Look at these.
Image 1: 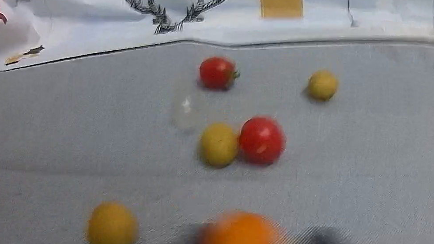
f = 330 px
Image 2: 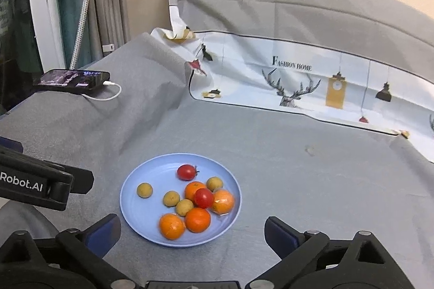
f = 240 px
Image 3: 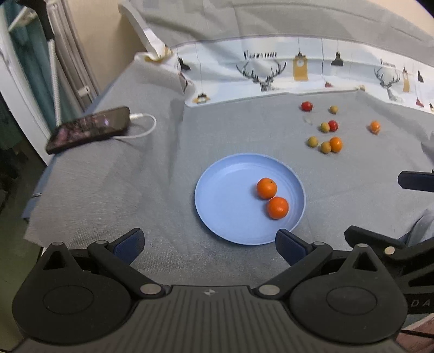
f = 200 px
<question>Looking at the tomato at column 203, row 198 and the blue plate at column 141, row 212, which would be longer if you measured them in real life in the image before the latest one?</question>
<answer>The blue plate</answer>
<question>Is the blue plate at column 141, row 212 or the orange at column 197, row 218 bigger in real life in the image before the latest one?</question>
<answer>The blue plate</answer>
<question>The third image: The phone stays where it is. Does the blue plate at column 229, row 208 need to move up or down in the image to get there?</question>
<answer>Up</answer>
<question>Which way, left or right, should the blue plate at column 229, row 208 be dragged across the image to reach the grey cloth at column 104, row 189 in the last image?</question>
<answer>Left</answer>
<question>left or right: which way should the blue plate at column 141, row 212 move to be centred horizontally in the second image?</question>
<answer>Right</answer>
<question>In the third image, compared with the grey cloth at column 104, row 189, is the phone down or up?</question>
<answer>Up</answer>
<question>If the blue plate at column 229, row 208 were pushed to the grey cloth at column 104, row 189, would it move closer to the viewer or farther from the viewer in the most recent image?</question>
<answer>Closer</answer>
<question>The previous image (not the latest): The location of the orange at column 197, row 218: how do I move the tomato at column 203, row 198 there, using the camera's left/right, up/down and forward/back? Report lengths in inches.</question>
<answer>Left: 0.3 inches; down: 1.1 inches; back: 0.4 inches</answer>
